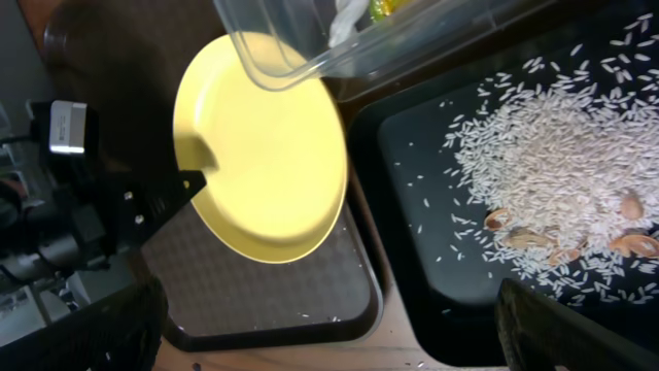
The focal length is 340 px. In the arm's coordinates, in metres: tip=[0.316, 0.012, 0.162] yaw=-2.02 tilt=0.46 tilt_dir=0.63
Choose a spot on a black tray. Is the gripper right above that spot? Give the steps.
Black tray: at (399, 129)
Going straight down, the gripper lands at: (418, 187)
Gap right in the picture: about -0.016 m
Gap up in the picture: about 0.041 m
Picture right, in the arm's axes = (cos(yaw), sin(yaw)) = (cos(-2.02), sin(-2.02)) = (-0.434, -0.901)
Picture up, in the arm's axes = (-sin(yaw), cos(yaw)) = (0.901, -0.434)
Move = gap right * picture right + gap up * picture up = -0.016 * (-0.434, -0.901) + 0.041 * (0.901, -0.434) = (0.044, -0.003) m
Target = tip + move = (0.316, 0.012) + (0.044, -0.003) = (0.360, 0.009) m
Length of the move = sqrt(0.044^2 + (-0.003)^2) = 0.044 m
Lined up (within 0.02 m)? 0.044 >= 0.02, so no
